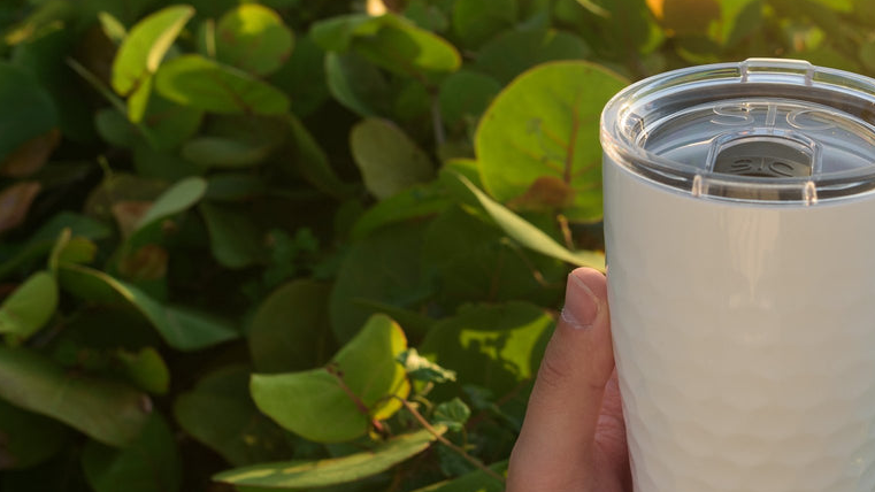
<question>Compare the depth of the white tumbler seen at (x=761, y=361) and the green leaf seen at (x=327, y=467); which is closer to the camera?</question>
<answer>The white tumbler is in front.</answer>
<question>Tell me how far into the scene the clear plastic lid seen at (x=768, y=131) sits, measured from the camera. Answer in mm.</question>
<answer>It's about 440 mm away.</answer>
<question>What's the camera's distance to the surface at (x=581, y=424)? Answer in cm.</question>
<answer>Depth: 51.5 cm.</answer>
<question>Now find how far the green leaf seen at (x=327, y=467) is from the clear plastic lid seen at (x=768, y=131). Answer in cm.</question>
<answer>Around 20.7 cm, point to point.</answer>
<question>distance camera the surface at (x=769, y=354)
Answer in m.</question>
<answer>About 0.417 m from the camera.</answer>
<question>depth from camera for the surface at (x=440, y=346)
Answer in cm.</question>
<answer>Looks like 62.9 cm.</answer>
